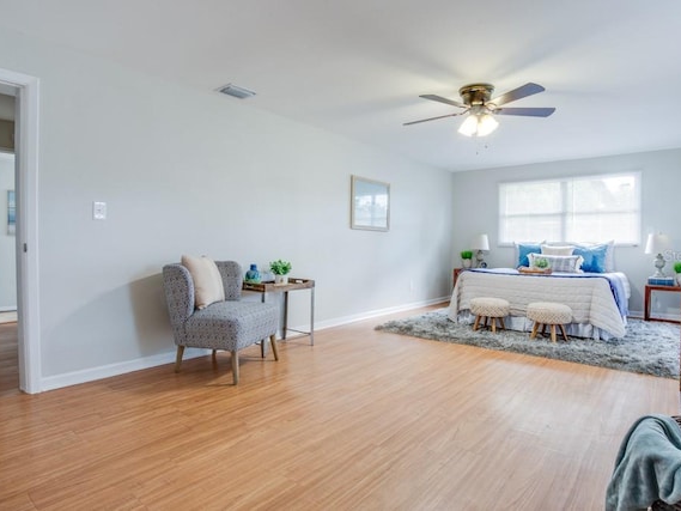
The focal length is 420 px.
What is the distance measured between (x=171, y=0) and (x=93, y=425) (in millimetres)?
2393

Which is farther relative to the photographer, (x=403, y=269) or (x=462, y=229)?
(x=462, y=229)

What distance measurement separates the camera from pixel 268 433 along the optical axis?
2238mm

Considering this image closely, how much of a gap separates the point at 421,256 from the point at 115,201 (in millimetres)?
4733

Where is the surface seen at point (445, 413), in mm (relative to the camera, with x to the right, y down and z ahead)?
(635, 949, 2493)

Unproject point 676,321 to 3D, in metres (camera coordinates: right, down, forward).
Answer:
(4.43, 0.87, 5.38)

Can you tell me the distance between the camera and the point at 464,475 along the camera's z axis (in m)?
1.82

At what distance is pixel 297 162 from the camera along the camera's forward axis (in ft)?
15.3

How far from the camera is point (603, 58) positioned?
2.88 metres

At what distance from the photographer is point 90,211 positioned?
3.09 metres

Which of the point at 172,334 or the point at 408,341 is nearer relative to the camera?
the point at 172,334

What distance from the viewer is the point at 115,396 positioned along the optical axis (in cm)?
279

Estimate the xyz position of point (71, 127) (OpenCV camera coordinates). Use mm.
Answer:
(-1888, -899, 2986)

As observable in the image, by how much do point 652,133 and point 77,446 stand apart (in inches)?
243

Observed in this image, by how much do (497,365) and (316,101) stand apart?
113 inches

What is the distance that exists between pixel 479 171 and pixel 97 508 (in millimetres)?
7079

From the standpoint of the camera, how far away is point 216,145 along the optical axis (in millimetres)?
3863

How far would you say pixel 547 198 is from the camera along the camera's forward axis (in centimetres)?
663

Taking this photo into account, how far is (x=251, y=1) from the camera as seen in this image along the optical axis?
2.33 meters

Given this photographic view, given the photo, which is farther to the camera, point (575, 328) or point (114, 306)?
point (575, 328)

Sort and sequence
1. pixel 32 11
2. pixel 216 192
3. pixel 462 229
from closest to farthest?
pixel 32 11, pixel 216 192, pixel 462 229

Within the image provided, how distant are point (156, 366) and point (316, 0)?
2921 mm

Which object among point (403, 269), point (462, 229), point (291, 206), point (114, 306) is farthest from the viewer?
point (462, 229)
